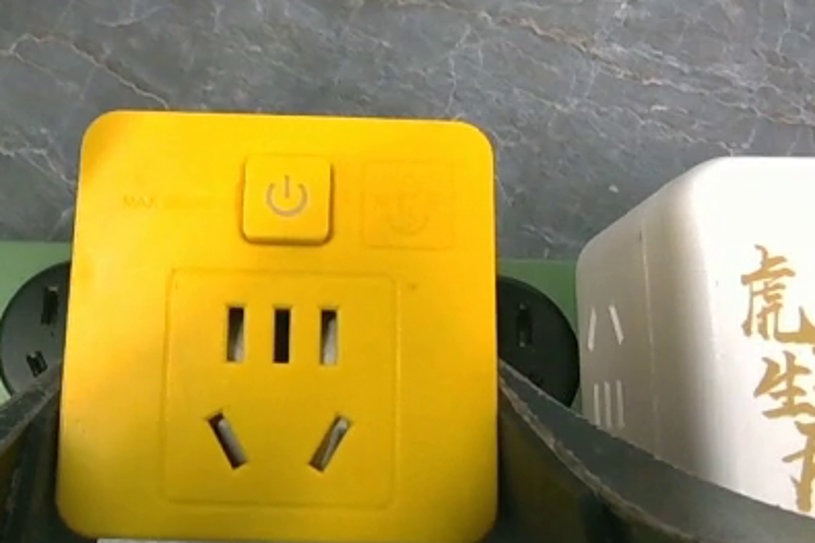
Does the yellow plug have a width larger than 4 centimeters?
yes
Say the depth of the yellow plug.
10.9 centimeters
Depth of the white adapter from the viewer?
11.2 centimeters
